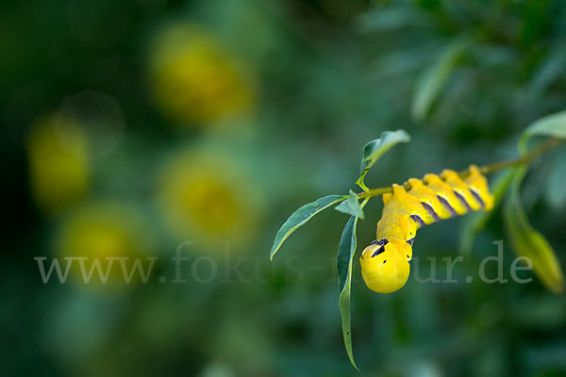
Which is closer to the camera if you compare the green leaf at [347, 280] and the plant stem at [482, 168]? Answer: The green leaf.
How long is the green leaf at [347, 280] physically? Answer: Around 4.7 centimetres.
